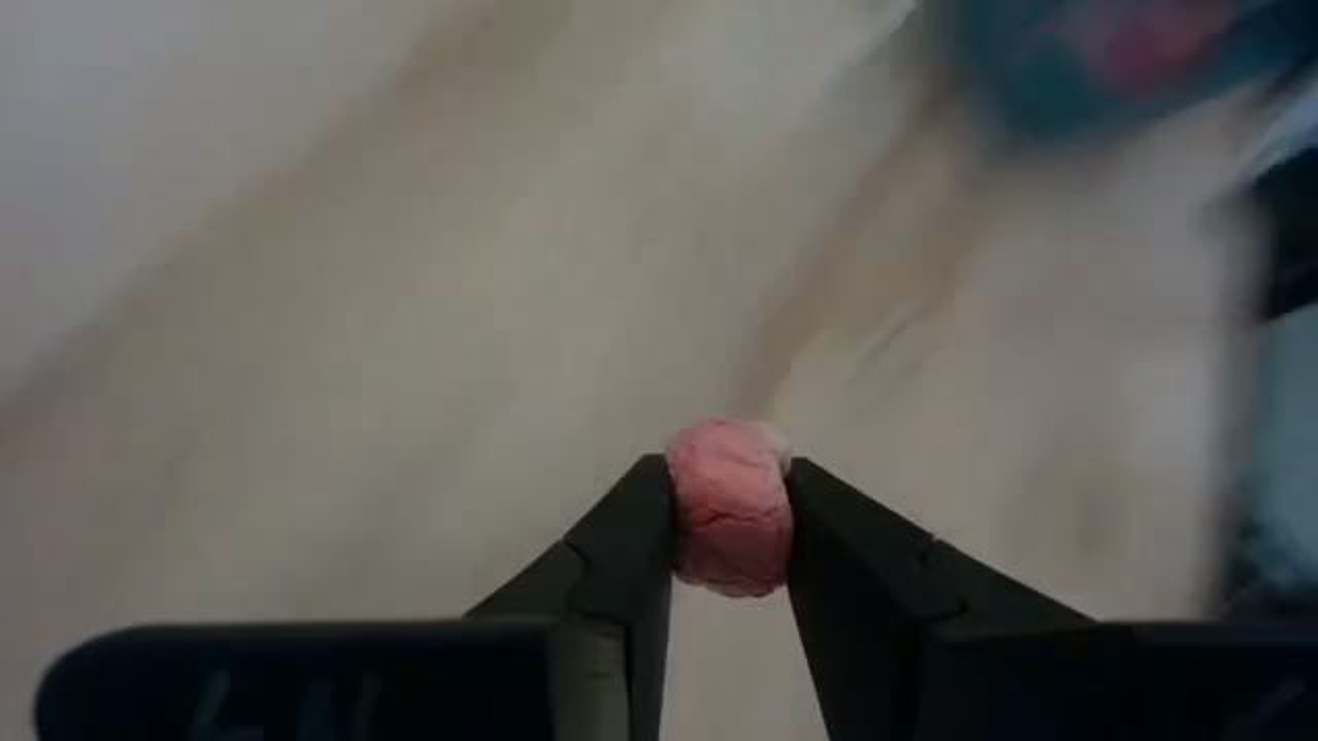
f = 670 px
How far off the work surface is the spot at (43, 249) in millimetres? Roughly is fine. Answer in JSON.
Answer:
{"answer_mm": 0}
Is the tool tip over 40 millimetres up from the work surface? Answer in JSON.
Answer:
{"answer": true}
